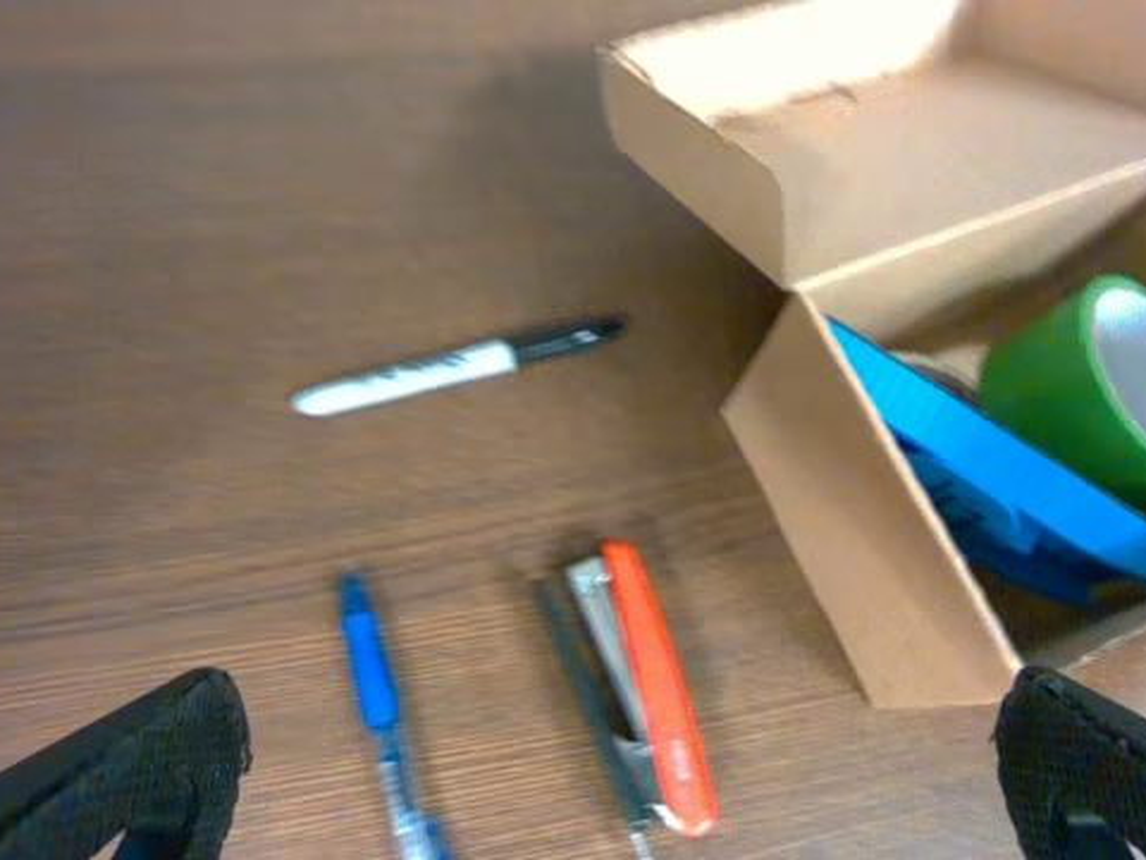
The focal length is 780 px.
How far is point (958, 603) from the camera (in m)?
0.220
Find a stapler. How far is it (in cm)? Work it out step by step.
Pixel: (598, 600)
Opposite edges: (585, 715), (683, 677)
Span in pixels = √((683 - 585)² + (715 - 677)²) = 105 px
True span ≈ 3.8 cm
Depth = focal length · true span / span in pixels = 780 · 3.8 / 105 = 28.2 cm
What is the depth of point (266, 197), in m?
0.350
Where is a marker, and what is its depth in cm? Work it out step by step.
Pixel: (488, 359)
Opposite edges: (295, 405), (624, 326)
Span in pixels = √((624 - 295)² + (405 - 326)²) = 338 px
True span ≈ 13.9 cm
Depth = focal length · true span / span in pixels = 780 · 13.9 / 338 = 32.1 cm
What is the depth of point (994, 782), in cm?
29.6
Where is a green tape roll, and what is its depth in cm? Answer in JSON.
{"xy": [1101, 383], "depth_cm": 27.6}
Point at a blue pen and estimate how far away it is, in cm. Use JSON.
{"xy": [380, 693], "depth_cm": 27.3}
